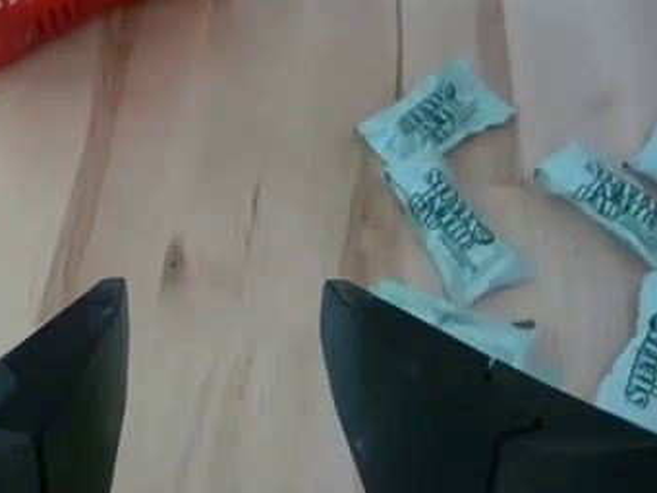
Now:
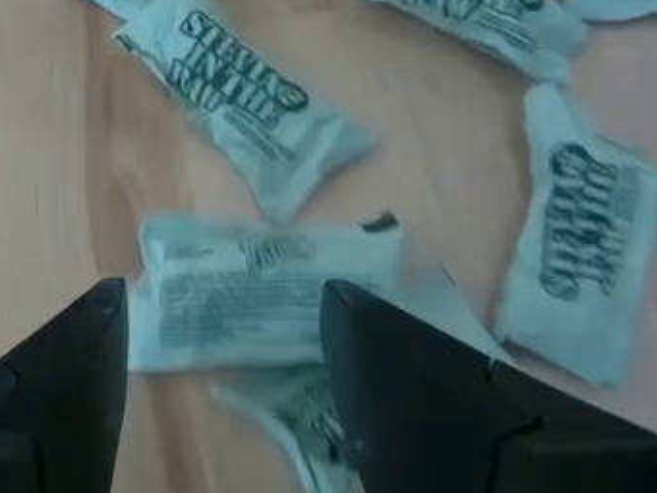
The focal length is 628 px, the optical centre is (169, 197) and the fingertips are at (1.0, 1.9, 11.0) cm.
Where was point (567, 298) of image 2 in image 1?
[639, 405]
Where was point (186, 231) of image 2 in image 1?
[400, 293]
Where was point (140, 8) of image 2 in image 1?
[399, 158]
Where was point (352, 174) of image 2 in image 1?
[512, 292]
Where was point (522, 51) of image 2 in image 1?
[649, 248]
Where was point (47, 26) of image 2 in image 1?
[336, 153]
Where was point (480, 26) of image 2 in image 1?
[623, 225]
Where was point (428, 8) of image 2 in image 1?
[589, 205]
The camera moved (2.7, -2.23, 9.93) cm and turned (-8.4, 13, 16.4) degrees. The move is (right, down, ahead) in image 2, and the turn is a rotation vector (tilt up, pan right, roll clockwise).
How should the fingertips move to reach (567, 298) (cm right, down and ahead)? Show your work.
In image 1: (639, 405)
Lens distortion: small
Without the rotation = (639, 405) rotated by (8.4, -13, -16.4) degrees = (461, 188)
Disparity in y = 188 - 298 = -110 px
Pixels from centre = 188 - 197 = -9 px
Depth = (focal length · move down - pixels from centre · move ahead) / disparity = (628 · (-2.23) - (-9) · 9.93) / (-110) = (-1400.44 - (-89.37)) / (-110) = -1311.07 / (-110) = 11.9 cm
Right of the camera = (x - centre x) · depth / focal length = (567 - 169) · 11.9 / 628 = 7.5 cm
Down from the camera = (y - centre y) · depth / focal length = (298 - 197) · 11.9 / 628 = 1.9 cm
Offset = (right, down, depth) - fingertips = (7.5, 1.9, 11.9) - (1.0, 1.9, 11.0) = (6.5, 0.0, 0.9) cm
Between the fingers? no
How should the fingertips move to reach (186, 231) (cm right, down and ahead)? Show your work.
In image 1: (400, 293)
Lens distortion: small
Without the rotation = (400, 293) rotated by (8.4, -13, -16.4) degrees = (253, 153)
Disparity in y = 153 - 231 = -78 px
Pixels from centre = 153 - 197 = -44 px
Depth = (focal length · move down - pixels from centre · move ahead) / disparity = (628 · (-2.23) - (-44) · 9.93) / (-78) = (-1400.44 - (-436.92)) / (-78) = -963.52 / (-78) = 12.4 cm
Right of the camera = (x - centre x) · depth / focal length = (186 - 169) · 12.4 / 628 = 0.3 cm
Down from the camera = (y - centre y) · depth / focal length = (231 - 197) · 12.4 / 628 = 0.7 cm
Offset = (right, down, depth) - fingertips = (0.3, 0.7, 12.4) - (1.0, 1.9, 11.0) = (-0.7, -1.2, 1.4) cm
Between the fingers? no
